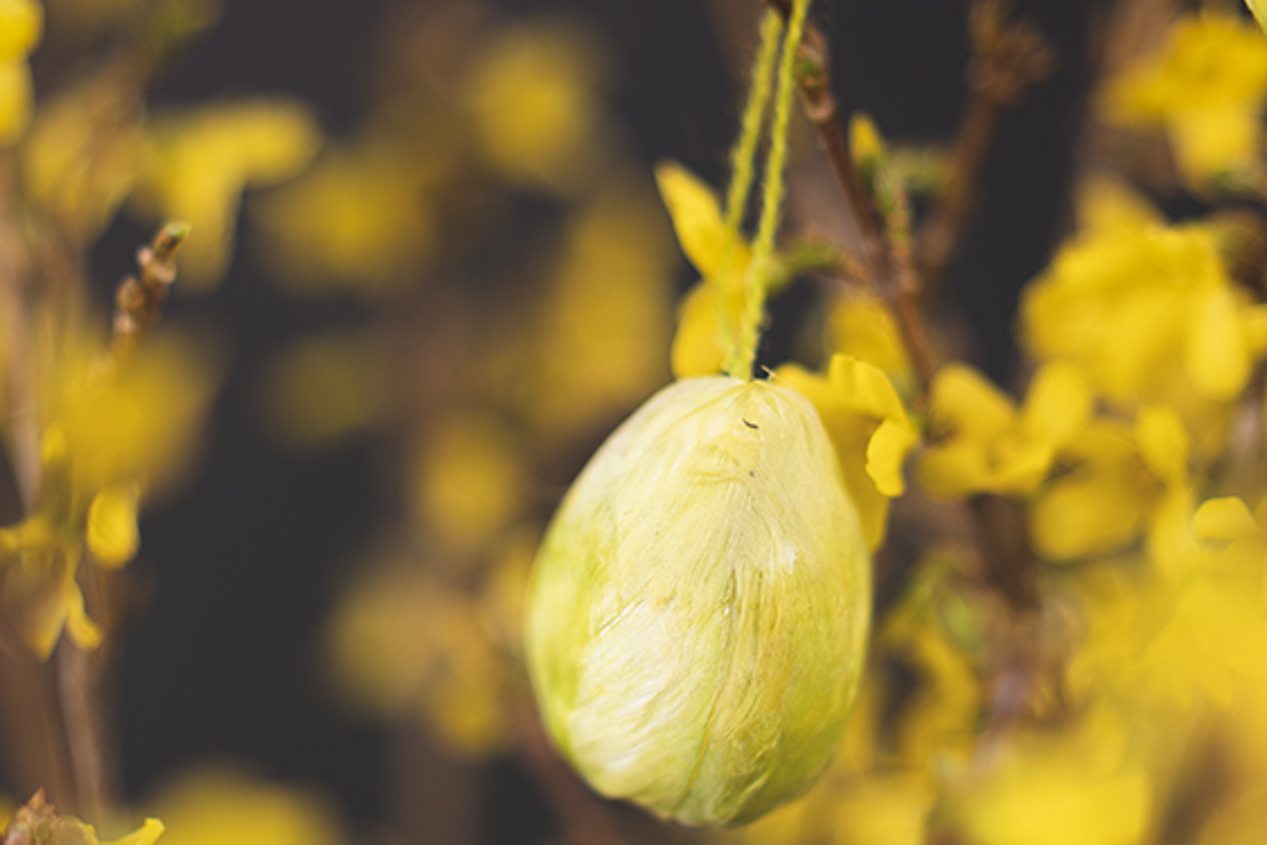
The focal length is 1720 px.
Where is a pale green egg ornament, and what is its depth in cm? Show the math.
Location: (702, 605)
Edges: (672, 814), (736, 379)
Apparent span = sqrt((736 - 672)**2 + (814 - 379)**2) = 440 px
Real span ~ 4.9 cm
Distance from the camera = focal length * real span / apparent span = 1720 * 4.9 / 440 = 19.2 cm
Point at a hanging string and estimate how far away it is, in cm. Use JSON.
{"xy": [769, 181], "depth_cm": 19.2}
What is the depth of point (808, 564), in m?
0.19
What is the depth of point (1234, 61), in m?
0.22
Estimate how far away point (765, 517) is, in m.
0.18
